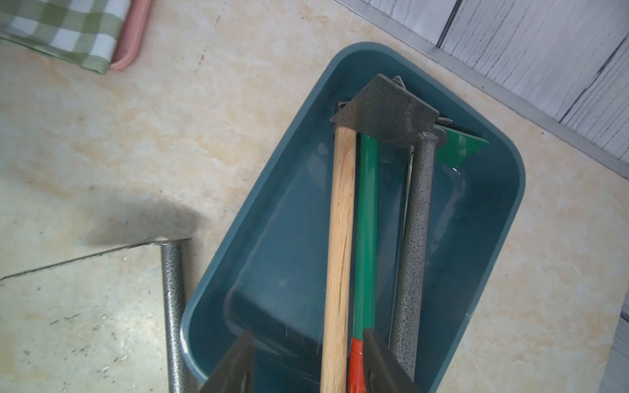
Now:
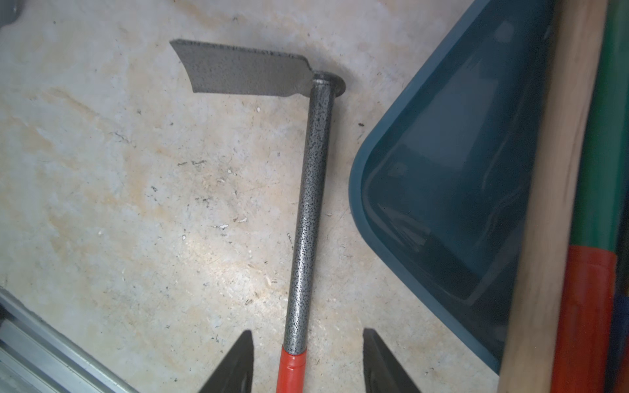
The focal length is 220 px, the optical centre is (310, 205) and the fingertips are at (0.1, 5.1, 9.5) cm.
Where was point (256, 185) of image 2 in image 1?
[132, 323]
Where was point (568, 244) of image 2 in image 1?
[347, 341]
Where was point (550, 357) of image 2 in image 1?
out of view
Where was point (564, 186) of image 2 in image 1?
[337, 300]
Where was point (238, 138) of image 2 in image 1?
[108, 286]
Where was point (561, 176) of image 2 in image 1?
[335, 292]
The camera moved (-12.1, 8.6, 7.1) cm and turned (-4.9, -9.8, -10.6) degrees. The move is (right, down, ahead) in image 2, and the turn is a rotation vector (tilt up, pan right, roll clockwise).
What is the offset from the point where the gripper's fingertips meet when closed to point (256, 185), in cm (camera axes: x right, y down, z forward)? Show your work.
In image 1: (132, 323)
Lens distortion: small
With the camera's turn undone = (132, 323) rotated by (4.9, 9.8, 10.6) degrees = (178, 262)
Parallax in x = 178 - 256 = -78 px
Pixels from centre = 178 - 310 = -132 px
Depth = (focal length * move right - pixels from centre * move ahead) / parallax = (220 * (-12.1) - (-132) * 7.1) / (-78) = (-2662 - (-937.2)) / (-78) = -1724.8 / (-78) = 22.1 cm
Right of the camera = (x - centre x) * depth / focal length = (256 - 310) * 22.1 / 220 = -5.4 cm
Down from the camera = (y - centre y) * depth / focal length = (185 - 205) * 22.1 / 220 = -2.0 cm
Offset = (right, down, depth) - fingertips = (-5.4, -2.0, 22.1) - (0.1, 5.1, 9.5) = (-5.5, -7.1, 12.6) cm
Between the fingers? no
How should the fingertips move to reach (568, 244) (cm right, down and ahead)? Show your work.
In image 1: (347, 341)
Lens distortion: small
With the camera's turn undone = (347, 341) rotated by (4.9, 9.8, 10.6) degrees = (360, 328)
Parallax in x = 360 - 568 = -208 px
Pixels from centre = 360 - 310 = 50 px
Depth = (focal length * move right - pixels from centre * move ahead) / parallax = (220 * (-12.1) - 50 * 7.1) / (-208) = (-2662 - 355) / (-208) = -3017 / (-208) = 14.5 cm
Right of the camera: about 17.1 cm
Down from the camera: about 2.4 cm
Offset = (right, down, depth) - fingertips = (17.1, 2.4, 14.5) - (0.1, 5.1, 9.5) = (17.0, -2.7, 5.0) cm
Between the fingers? no
